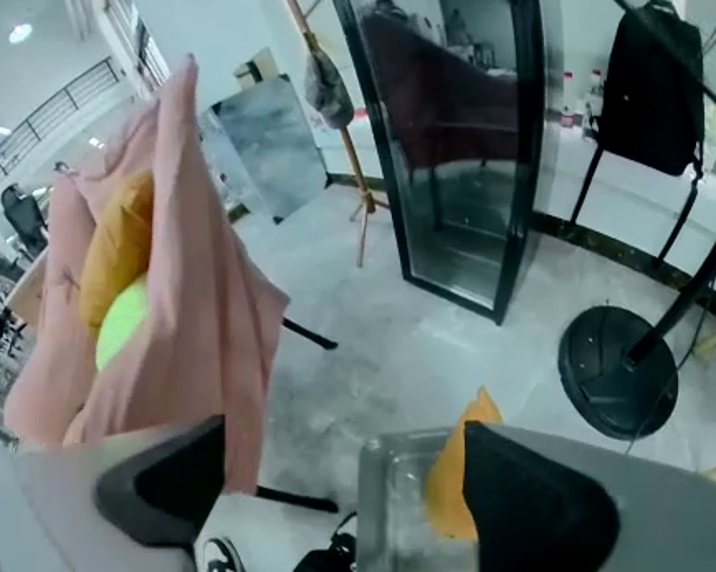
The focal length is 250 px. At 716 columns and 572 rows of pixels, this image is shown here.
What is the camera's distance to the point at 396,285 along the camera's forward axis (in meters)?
0.952

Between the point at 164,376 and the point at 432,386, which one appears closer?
the point at 164,376

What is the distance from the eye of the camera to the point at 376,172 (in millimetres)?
1397

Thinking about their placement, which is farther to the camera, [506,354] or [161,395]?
[506,354]

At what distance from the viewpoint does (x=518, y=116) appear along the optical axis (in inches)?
13.50

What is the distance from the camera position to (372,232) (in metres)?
1.216

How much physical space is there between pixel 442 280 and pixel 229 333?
64.8cm

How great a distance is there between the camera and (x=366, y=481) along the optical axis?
0.391 m

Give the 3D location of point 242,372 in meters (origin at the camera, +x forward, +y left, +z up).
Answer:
(0.394, 0.202, -0.151)

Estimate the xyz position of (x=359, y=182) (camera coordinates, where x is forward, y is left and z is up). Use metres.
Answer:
(1.006, -0.010, 0.431)

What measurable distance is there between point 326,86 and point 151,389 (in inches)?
35.35

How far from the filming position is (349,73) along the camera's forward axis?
1.180 m

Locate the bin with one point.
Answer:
[405, 548]

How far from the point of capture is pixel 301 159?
1501mm

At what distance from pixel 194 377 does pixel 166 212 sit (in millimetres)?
225

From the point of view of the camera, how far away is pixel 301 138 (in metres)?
1.436

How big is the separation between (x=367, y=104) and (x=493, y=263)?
19.30 inches

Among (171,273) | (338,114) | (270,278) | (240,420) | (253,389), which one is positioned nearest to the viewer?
(171,273)
